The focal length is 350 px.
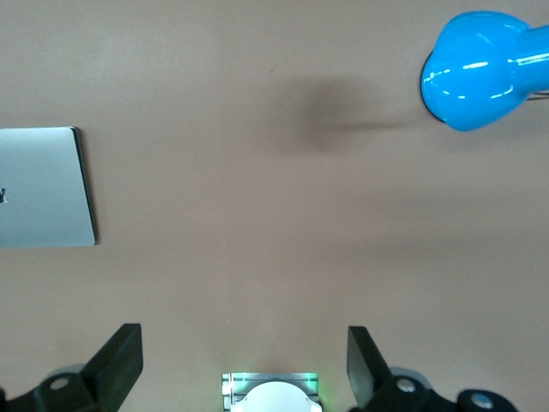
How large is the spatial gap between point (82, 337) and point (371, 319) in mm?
573

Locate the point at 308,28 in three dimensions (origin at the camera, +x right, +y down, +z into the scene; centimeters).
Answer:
(5.2, -27.8, 54.7)

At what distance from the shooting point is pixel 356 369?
133mm

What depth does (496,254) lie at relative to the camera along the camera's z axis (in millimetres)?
650

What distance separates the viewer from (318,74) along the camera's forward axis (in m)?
0.56

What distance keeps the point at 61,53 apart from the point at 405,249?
67.1 cm

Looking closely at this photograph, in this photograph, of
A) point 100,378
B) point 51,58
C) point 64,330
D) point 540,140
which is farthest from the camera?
point 64,330

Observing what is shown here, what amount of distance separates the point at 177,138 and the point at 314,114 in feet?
0.76

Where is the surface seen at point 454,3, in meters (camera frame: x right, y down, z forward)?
(0.277, -0.314, 0.540)

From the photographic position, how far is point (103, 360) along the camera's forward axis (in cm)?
11.8

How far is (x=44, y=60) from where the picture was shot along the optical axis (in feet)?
1.82

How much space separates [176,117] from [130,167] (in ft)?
0.39

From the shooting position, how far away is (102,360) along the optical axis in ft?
0.39

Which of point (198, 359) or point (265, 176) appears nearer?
point (265, 176)

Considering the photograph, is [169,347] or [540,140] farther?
[169,347]

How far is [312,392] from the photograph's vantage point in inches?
28.69

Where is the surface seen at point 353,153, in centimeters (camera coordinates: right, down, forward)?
(13.4, -8.9, 59.9)

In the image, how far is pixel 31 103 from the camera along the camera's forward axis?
1.875 feet

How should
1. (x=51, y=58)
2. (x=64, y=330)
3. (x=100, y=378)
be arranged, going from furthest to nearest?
(x=64, y=330) → (x=51, y=58) → (x=100, y=378)

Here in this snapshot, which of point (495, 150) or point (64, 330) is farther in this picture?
point (64, 330)

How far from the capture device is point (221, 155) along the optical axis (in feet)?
1.96

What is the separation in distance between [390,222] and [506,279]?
259 millimetres

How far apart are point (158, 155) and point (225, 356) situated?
1.362 ft
